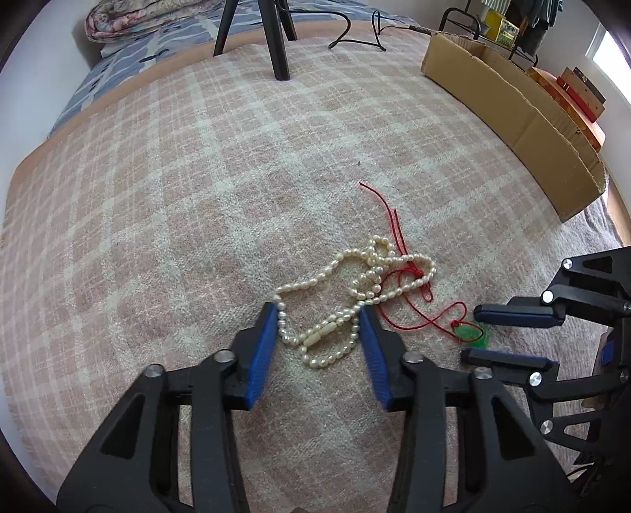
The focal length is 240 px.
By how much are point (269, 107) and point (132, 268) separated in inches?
6.38

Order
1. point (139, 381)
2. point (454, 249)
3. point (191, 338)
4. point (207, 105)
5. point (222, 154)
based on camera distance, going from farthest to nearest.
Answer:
point (207, 105) > point (222, 154) > point (454, 249) > point (191, 338) > point (139, 381)

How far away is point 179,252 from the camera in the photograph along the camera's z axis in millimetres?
125

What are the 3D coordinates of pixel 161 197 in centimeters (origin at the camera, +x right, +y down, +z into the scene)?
(-10.6, -3.5, 13.9)

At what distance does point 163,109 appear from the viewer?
18.1 cm

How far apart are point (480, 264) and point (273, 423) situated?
0.494 ft

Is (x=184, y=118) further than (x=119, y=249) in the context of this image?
Yes

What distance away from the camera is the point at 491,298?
122mm

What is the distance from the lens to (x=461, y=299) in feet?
0.40

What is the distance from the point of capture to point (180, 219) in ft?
0.44

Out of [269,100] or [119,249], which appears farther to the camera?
[269,100]

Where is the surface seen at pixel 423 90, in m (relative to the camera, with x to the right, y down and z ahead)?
(0.118, -0.175, 0.208)

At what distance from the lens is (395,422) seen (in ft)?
0.31

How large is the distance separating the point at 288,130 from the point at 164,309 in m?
0.15

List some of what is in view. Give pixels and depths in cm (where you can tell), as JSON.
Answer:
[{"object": "red cord", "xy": [396, 225]}, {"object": "white pearl necklace", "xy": [322, 335]}, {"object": "plaid blanket", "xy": [177, 197], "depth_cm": 13.9}, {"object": "green carved pendant", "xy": [471, 334], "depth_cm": 11.3}, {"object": "flattened cardboard box", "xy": [512, 115]}, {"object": "folded quilt", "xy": [114, 19]}]

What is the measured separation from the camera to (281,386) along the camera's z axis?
102mm

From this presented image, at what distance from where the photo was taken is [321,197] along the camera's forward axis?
0.14 metres

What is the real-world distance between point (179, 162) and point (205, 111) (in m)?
0.07
